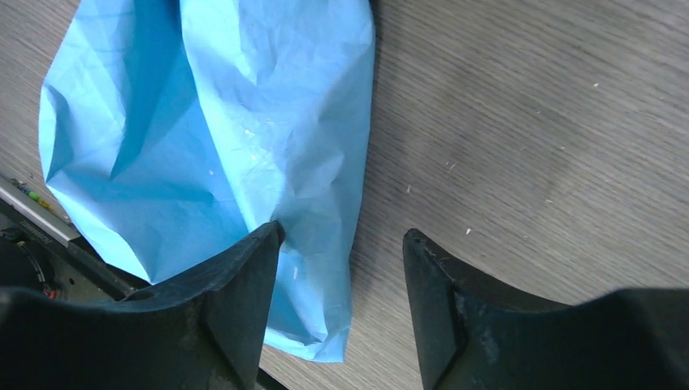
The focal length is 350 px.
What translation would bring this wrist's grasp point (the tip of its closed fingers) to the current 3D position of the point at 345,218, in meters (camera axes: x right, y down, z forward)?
(0.003, -0.007, 0.004)

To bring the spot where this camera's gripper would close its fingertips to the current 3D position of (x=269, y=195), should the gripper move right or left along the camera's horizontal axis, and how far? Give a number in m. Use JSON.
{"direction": "left", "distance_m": 0.027}

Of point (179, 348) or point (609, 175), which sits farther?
point (609, 175)

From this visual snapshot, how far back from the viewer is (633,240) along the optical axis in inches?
5.73

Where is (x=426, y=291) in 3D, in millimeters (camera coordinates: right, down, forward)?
(24, 29, 107)

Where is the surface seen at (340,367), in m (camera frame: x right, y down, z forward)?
(-0.004, 0.109, 0.223)

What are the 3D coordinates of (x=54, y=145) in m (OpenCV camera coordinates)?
(-0.118, -0.021, 0.140)

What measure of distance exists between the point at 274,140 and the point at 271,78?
22 millimetres

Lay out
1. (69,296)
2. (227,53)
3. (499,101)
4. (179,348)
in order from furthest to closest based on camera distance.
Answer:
1. (69,296)
2. (499,101)
3. (227,53)
4. (179,348)

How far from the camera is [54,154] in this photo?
0.142 m

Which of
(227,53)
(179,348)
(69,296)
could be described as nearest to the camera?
(179,348)

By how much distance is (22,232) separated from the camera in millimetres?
292

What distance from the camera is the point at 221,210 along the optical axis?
0.573 ft

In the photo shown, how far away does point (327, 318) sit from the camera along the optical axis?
163mm

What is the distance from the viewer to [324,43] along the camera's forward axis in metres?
0.130

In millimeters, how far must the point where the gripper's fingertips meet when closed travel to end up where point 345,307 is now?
43

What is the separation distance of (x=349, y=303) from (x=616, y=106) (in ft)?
0.461

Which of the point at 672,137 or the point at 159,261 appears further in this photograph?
the point at 159,261

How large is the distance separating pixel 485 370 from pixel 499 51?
0.125 metres

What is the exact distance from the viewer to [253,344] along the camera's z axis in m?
0.113

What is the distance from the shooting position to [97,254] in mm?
282

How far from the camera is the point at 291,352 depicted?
175 mm

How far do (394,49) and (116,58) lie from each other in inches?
4.49

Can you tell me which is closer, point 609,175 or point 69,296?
point 609,175

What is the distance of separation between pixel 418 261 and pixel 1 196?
1.191 feet

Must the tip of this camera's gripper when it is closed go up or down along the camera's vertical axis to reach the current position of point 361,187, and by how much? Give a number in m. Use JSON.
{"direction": "up", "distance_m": 0.021}

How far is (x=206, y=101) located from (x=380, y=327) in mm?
151
